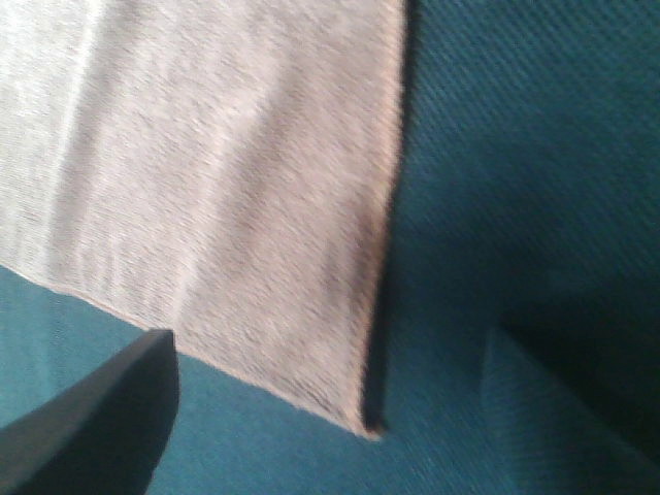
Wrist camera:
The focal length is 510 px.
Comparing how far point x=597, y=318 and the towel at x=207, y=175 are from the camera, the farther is the towel at x=207, y=175.
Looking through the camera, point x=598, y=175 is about 99 mm away.
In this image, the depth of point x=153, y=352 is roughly 103 mm.
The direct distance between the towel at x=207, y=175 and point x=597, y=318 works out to 110 mm.
